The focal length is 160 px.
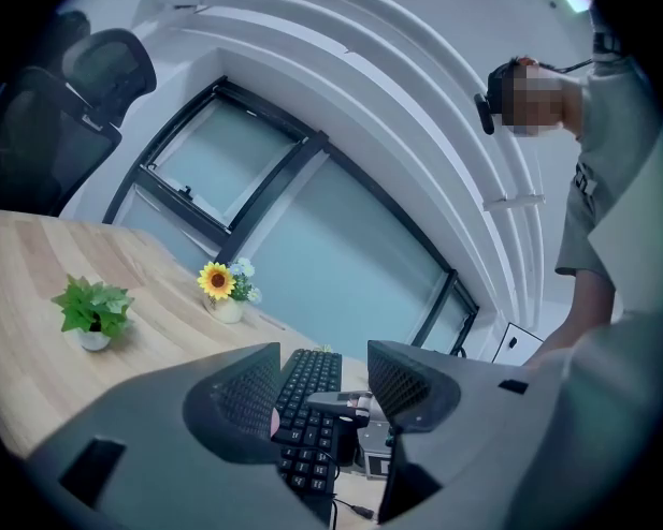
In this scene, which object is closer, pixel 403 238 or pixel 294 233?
pixel 294 233

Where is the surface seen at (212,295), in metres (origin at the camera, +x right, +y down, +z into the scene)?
(-0.300, 0.079, 0.350)

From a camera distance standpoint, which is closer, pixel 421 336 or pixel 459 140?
pixel 459 140

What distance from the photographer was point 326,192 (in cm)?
102.1

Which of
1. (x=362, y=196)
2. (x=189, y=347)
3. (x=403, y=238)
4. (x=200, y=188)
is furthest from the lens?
(x=403, y=238)

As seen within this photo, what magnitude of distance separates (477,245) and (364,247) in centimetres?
104.7

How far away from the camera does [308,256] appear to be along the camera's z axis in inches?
40.60

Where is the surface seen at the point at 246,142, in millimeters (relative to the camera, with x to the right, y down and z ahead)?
(-543, -793, 815)

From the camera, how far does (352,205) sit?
1.088 meters

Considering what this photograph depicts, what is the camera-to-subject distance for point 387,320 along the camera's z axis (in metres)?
1.278

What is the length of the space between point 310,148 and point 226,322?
1.021m

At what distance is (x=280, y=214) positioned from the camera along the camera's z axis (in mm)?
951

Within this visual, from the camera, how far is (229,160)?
80.5 centimetres

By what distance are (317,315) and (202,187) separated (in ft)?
3.713

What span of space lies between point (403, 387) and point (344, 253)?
3.451ft

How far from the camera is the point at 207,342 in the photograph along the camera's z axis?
0.951 ft

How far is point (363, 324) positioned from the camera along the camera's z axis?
1.212 metres

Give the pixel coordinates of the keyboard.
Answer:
(303, 412)
